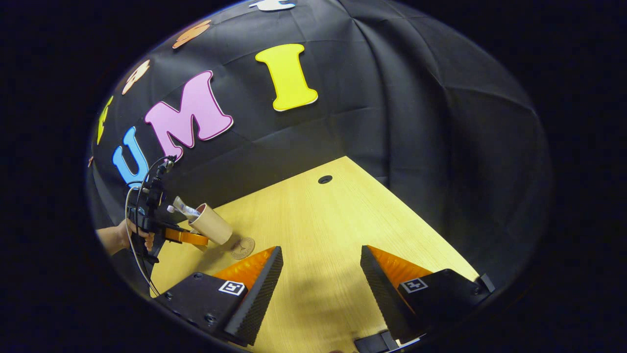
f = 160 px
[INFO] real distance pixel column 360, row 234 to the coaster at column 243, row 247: 11.8in
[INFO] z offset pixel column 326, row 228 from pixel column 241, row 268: 9.8in
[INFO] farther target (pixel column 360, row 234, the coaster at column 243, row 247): the coaster at column 243, row 247
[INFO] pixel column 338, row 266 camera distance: 9.6in
